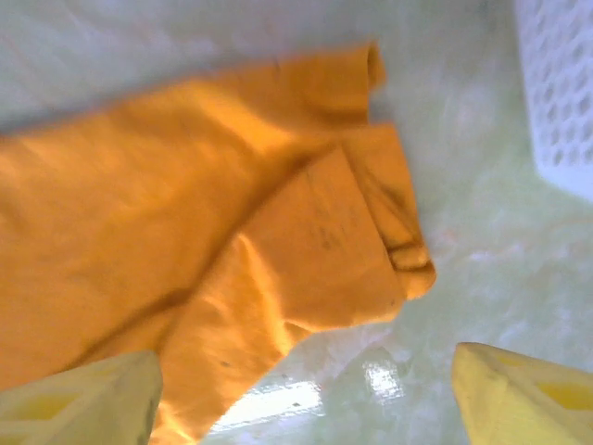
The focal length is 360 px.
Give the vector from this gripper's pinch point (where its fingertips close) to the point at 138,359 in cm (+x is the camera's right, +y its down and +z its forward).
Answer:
(-3.9, -0.5, -0.9)

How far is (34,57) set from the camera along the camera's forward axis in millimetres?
192

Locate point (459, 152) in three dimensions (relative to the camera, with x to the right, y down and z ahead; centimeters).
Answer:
(9.4, -4.2, 21.2)

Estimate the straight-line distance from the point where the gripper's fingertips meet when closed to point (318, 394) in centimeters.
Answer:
14.7

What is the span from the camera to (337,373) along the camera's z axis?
0.221 m

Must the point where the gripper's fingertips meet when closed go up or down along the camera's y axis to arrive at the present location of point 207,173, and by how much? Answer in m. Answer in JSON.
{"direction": "up", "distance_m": 0.064}

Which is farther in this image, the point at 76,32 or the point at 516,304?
the point at 516,304

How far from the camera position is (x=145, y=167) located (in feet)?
0.655

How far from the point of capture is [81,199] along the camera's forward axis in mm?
198

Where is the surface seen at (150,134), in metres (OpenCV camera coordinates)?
(-0.082, -0.049, 0.198)

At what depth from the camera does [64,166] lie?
197 mm

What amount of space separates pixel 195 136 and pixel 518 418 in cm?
18.4

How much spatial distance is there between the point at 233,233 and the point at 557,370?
15.9 cm

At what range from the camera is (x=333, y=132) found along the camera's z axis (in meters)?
0.196

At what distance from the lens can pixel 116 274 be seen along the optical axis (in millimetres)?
202

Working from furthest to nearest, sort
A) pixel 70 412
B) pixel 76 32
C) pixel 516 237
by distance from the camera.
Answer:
1. pixel 516 237
2. pixel 76 32
3. pixel 70 412

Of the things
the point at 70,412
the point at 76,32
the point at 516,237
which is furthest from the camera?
the point at 516,237

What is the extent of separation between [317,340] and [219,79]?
16.1 centimetres

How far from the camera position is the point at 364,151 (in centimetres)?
19.9

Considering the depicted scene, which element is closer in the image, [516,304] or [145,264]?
[145,264]

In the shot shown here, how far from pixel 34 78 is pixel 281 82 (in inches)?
5.26

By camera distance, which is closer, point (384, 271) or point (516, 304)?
point (384, 271)

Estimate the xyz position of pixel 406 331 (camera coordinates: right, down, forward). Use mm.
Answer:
(66, 67, 221)

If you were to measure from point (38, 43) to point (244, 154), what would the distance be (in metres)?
0.125

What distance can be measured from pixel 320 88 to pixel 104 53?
0.119 meters

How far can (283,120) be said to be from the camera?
0.192 metres

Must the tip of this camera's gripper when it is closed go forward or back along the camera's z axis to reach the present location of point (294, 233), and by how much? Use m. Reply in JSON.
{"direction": "forward", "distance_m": 0.098}
